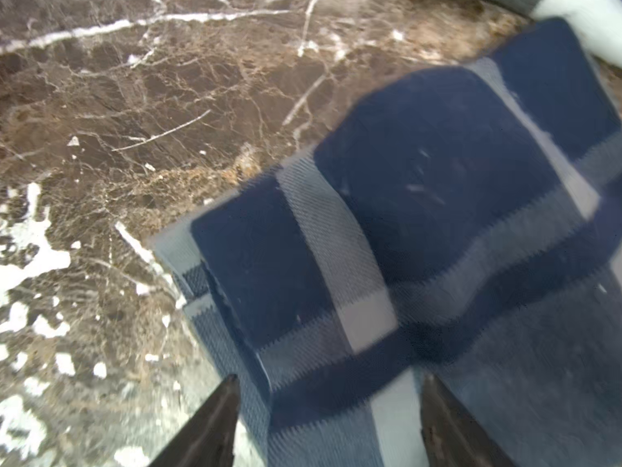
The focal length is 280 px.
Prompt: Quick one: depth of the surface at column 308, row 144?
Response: 0.183 metres

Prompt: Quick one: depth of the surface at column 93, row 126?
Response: 0.188 metres

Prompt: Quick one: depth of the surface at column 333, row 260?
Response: 0.145 metres

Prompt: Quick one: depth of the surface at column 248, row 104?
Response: 0.187 metres

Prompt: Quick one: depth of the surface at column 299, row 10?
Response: 0.192 metres

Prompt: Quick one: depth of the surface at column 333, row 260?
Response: 0.145 metres

